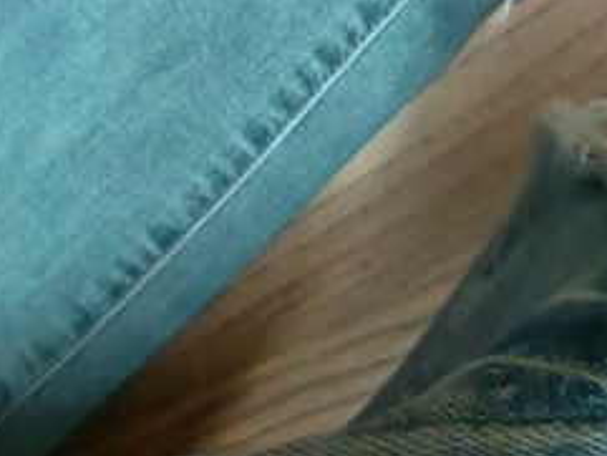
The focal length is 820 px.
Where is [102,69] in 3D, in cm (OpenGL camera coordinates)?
(-6.3, 4.9, -25.5)

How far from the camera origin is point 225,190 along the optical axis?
26.0 centimetres

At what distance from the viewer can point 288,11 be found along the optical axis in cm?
24.3

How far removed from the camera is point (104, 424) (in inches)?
11.54

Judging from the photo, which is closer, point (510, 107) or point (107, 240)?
point (510, 107)

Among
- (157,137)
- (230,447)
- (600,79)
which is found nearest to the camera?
(600,79)

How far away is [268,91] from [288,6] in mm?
25

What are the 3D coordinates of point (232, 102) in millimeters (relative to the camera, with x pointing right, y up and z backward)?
(-22, 38, -252)

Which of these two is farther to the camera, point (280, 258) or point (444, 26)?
point (280, 258)

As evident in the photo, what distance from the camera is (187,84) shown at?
0.25 meters

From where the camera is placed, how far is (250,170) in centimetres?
25.8

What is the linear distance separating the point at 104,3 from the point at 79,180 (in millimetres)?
56

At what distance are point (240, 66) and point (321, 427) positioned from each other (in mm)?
123

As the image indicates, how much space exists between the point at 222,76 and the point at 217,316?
0.261 ft

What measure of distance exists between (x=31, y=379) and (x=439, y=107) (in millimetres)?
171

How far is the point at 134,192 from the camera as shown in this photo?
263 millimetres

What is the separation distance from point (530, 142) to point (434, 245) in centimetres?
4.1

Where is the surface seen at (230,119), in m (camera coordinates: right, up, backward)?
(-0.023, 0.033, -0.253)

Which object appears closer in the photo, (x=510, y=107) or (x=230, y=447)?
(x=510, y=107)

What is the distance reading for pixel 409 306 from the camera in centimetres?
26.2

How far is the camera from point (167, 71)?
0.25 m

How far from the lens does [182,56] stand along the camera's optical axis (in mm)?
251

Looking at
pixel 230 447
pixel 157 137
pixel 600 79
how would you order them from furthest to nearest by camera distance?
pixel 230 447, pixel 157 137, pixel 600 79
